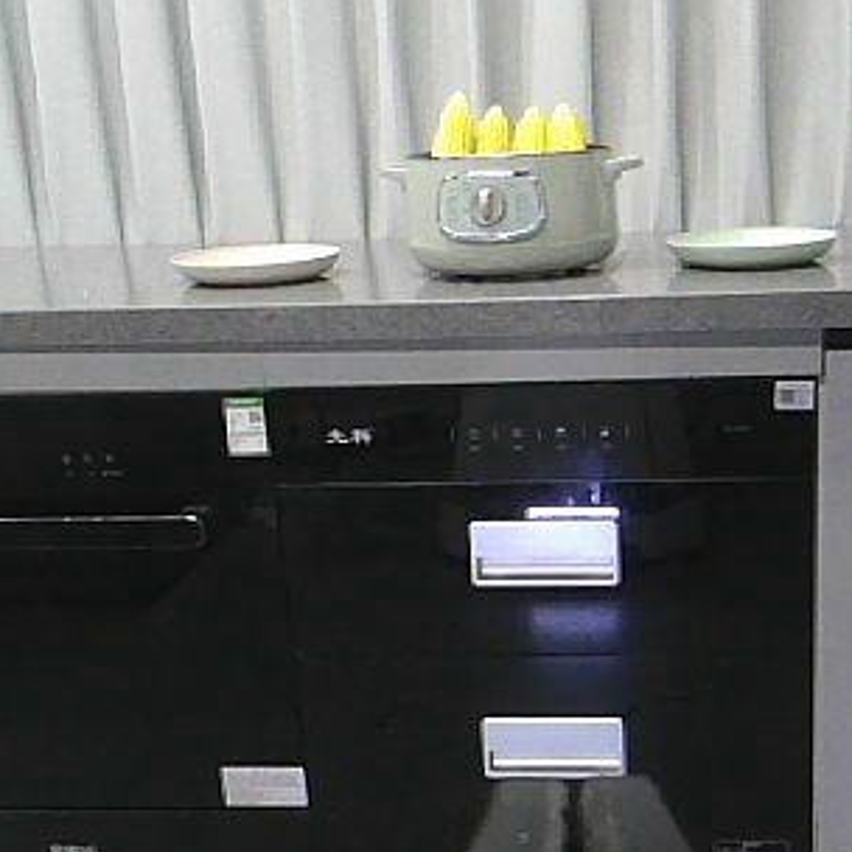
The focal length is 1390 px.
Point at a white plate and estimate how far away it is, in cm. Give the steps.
Pixel: (287, 262)
Endpoints: (175, 264), (332, 264)
Apparent size = 332 - 175 = 157 px
Physical size ≈ 18.0 cm
Distance = focal length * physical size / apparent size = 1390 * 18.0 / 157 = 159.4 cm
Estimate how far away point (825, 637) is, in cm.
151.2
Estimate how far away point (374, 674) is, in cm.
157.7
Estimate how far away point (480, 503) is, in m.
1.50
